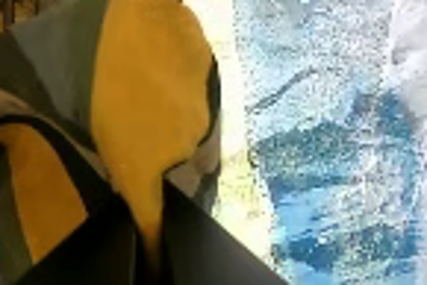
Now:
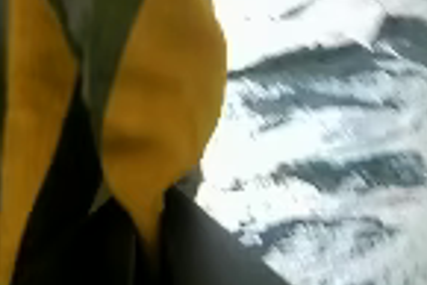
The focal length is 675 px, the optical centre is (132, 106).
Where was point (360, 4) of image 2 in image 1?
[323, 87]
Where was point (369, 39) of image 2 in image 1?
[336, 120]
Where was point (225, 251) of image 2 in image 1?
on the gripper
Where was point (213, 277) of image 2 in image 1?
on the gripper
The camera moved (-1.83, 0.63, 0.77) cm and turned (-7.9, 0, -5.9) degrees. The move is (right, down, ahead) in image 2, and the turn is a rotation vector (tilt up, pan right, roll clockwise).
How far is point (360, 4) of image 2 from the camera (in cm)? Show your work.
Same point in image 1: (323, 87)
Lens distortion: small
Without the rotation = (323, 87) rotated by (7.9, 0, 5.9) degrees = (331, 13)
Disparity in x = 331 - 360 = -29 px
Pixels from centre = 331 - 132 = 199 px
Depth = (focal length × move right - pixels from centre × move ahead) / disparity = (675 × (-1.83) - 199 × 0.77) / (-29) = (-1235.25 - 153.23) / (-29) = -1388.48 / (-29) = 47.9 cm
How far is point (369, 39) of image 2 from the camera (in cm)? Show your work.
Same point in image 1: (336, 120)
Lens distortion: small
Without the rotation = (336, 120) rotated by (7.9, 0, 5.9) degrees = (339, 48)
Disparity in x = 339 - 369 = -30 px
Pixels from centre = 339 - 132 = 207 px
Depth = (focal length × move right - pixels from centre × move ahead) / disparity = (675 × (-1.83) - 207 × 0.77) / (-30) = (-1235.25 - 159.39) / (-30) = -1394.64 / (-30) = 46.5 cm
